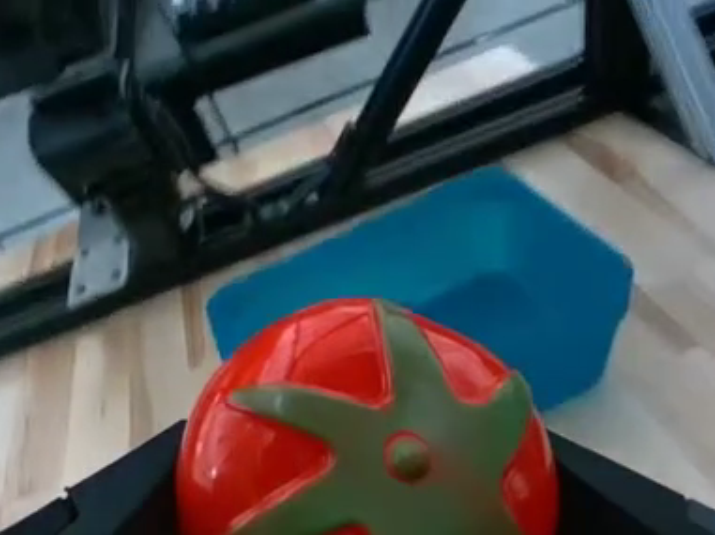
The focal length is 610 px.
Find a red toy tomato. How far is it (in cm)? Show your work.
Pixel: (365, 470)
Edge pixels: (177, 486), (556, 486)
Apparent span = 556 - 177 = 379 px
Actual span: about 5.2 cm
Distance = focal length * actual span / apparent span = 610 * 5.2 / 379 = 8.4 cm
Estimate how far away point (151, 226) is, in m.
0.439
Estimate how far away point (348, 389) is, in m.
0.083
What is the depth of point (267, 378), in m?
0.086
